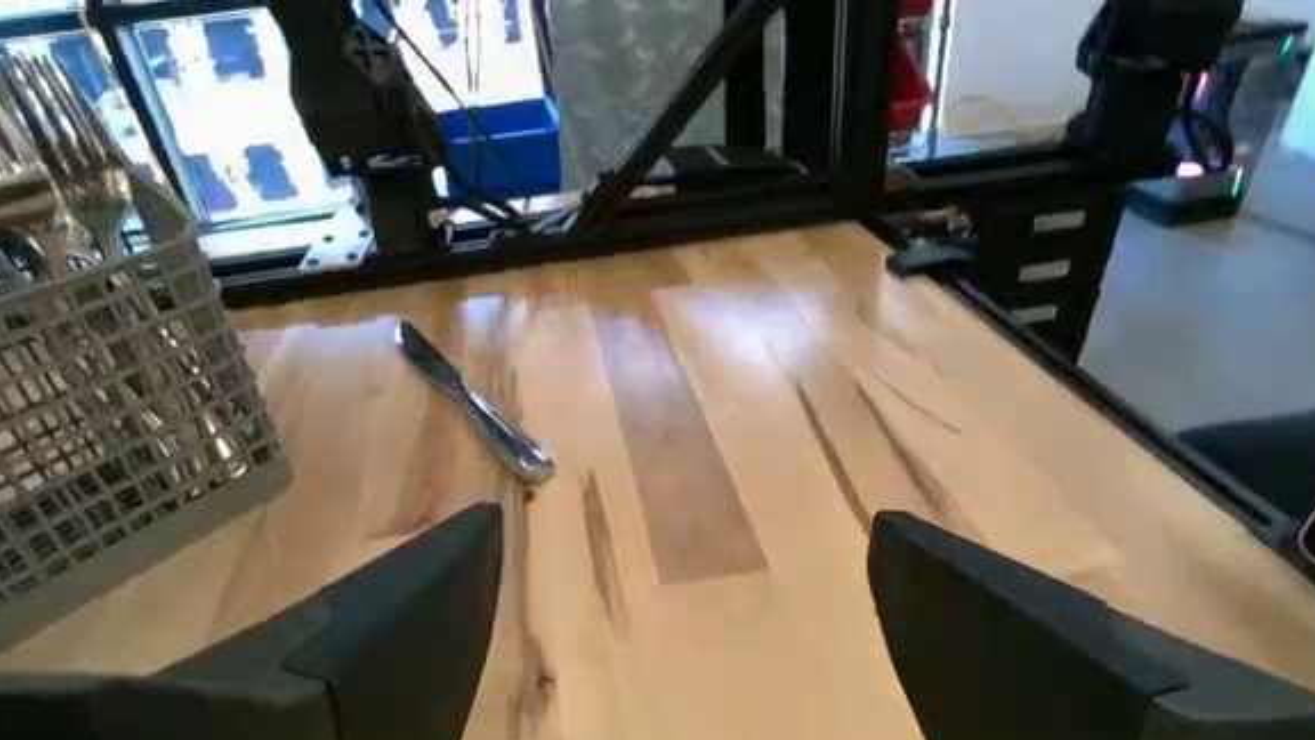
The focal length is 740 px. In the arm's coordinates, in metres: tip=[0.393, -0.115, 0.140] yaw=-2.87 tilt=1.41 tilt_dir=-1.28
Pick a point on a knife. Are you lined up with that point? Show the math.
Knife: at (519, 453)
Going straight down, the gripper lands: below the image
Error right in the image ≈ -0.076 m
Error up in the image ≈ 0.231 m
Image right, in the arm's axes = (cos(yaw), sin(yaw)) = (cos(-2.87), sin(-2.87)) = (-0.963, -0.268)
Image up, in the arm's axes = (-sin(yaw), cos(yaw)) = (0.268, -0.963)
Move = error right × image right + error up × image up = -0.076 × (-0.963, -0.268) + 0.231 × (0.268, -0.963) = (0.135, -0.202) m
Target = tip + move = (0.393, -0.115) + (0.135, -0.202) = (0.528, -0.317) m
Length of the move = √(0.135² + (-0.202)²) = 0.243 m
Lined up (within 0.02 m)? 0.243 ≥ 0.02, so no
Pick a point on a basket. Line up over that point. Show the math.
Basket: at (83, 446)
Going straight down, the gripper lands: below the image
Error right in the image ≈ -0.239 m
Error up in the image ≈ 0.168 m
Image right, in the arm's axes = (cos(yaw), sin(yaw)) = (cos(-2.87), sin(-2.87)) = (-0.963, -0.268)
Image up, in the arm's axes = (-sin(yaw), cos(yaw)) = (0.268, -0.963)
Move = error right × image right + error up × image up = -0.239 × (-0.963, -0.268) + 0.168 × (0.268, -0.963) = (0.275, -0.098) m
Target = tip + move = (0.393, -0.115) + (0.275, -0.098) = (0.668, -0.213) m
Length of the move = √(0.275² + (-0.098)²) = 0.292 m
Lined up to begin with (within 0.02 m)? 0.292 ≥ 0.02, so no
